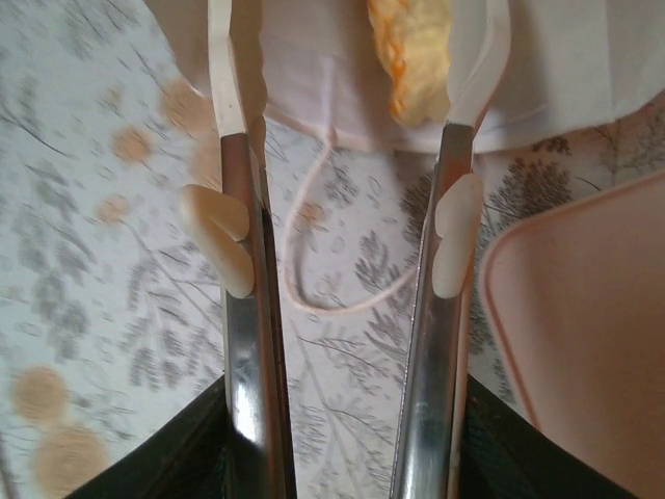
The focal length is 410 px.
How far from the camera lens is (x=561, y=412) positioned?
0.716 feet

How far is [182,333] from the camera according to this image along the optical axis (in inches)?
8.54

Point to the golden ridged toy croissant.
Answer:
(416, 62)

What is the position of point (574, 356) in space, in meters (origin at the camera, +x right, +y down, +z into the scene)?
(0.132, 0.056, 0.220)

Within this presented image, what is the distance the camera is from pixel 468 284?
7.9cm

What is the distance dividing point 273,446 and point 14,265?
216 millimetres

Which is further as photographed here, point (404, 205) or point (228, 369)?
point (404, 205)

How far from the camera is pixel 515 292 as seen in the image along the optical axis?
220 mm

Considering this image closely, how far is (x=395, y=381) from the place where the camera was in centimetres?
21.9

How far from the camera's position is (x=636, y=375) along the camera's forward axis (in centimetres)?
22.1

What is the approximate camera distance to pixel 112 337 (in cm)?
21.6

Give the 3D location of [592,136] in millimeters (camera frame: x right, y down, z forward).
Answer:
(148, -66, 228)

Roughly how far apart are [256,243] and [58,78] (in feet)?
0.711

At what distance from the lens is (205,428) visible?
7.4 centimetres

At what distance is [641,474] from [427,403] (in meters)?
0.227

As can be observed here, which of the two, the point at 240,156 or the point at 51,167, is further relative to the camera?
the point at 51,167

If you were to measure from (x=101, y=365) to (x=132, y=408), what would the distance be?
0.028m
